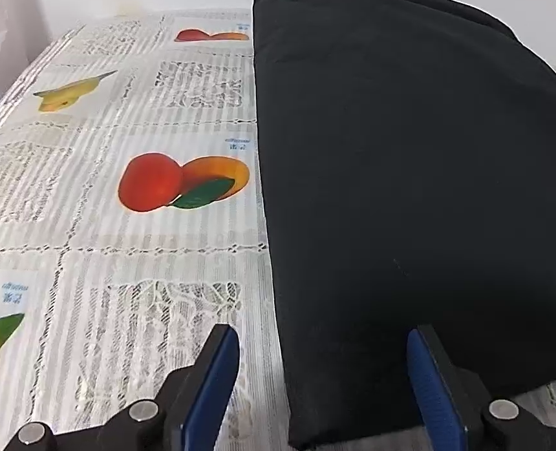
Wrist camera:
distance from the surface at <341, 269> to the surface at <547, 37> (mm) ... 626
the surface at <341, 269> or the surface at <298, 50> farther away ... surface at <298, 50>
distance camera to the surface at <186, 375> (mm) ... 92
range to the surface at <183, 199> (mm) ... 232
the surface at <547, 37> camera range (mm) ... 489
